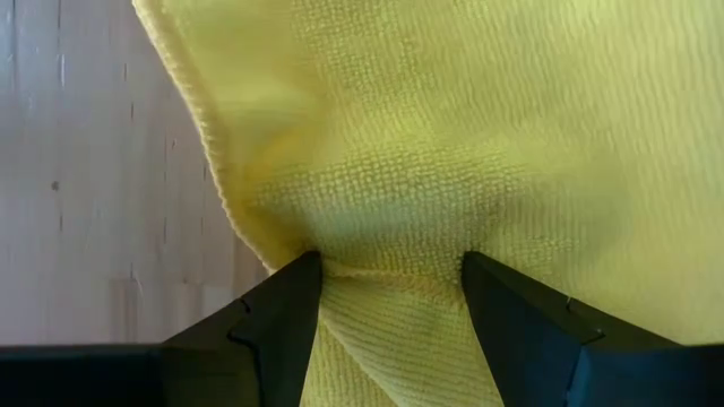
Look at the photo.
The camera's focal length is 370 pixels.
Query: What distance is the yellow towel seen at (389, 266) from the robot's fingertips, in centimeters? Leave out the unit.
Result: 0.3
